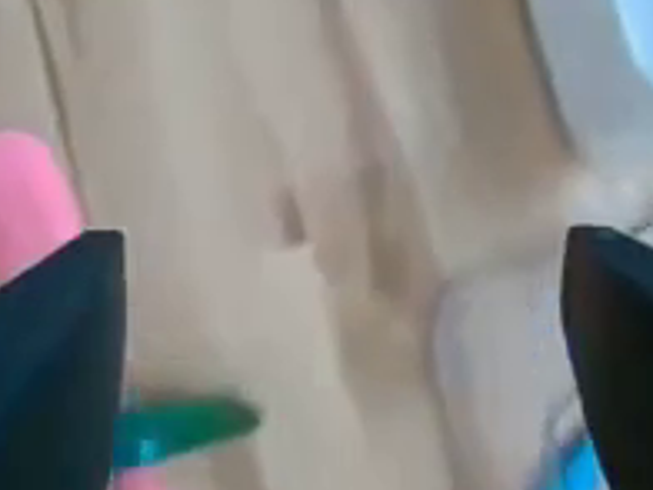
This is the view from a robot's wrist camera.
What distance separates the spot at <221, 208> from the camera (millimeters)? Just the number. 414
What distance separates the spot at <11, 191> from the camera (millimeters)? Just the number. 371
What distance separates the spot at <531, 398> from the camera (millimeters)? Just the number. 478
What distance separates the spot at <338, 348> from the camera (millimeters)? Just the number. 433
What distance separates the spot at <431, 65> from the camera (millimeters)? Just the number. 470
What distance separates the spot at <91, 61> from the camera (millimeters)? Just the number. 393
